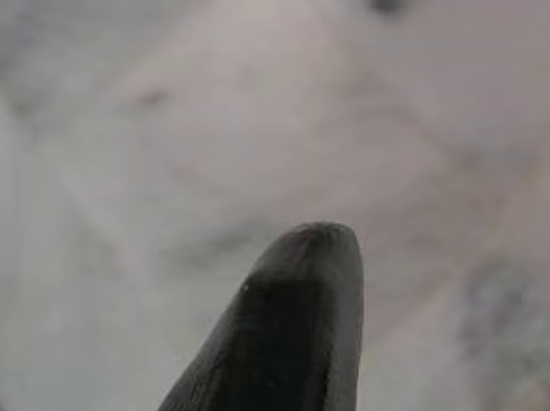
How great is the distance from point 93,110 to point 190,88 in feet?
0.370

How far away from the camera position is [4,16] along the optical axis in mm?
922

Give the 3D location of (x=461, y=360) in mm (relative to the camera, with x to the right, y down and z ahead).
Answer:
(162, 135, 658)

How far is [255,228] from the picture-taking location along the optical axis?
0.791 meters

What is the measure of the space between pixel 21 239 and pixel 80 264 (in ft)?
0.252

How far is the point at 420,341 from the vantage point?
0.676 metres

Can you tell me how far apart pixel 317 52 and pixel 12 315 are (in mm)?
432

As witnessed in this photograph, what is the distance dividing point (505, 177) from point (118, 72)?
0.437 m

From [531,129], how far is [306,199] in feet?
0.756

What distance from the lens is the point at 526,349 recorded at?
0.637m

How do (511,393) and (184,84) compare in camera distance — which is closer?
(511,393)

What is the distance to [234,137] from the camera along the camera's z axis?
817 millimetres

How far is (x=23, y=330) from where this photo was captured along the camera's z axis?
88.2cm

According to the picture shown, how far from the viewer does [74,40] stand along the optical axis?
0.891 meters

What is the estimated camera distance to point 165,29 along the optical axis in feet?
2.810

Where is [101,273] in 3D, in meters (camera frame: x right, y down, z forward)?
(-0.177, 0.071, 0.854)

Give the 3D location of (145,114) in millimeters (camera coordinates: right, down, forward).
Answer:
(-134, -97, 855)

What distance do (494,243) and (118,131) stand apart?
424mm

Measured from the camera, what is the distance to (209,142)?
0.826m
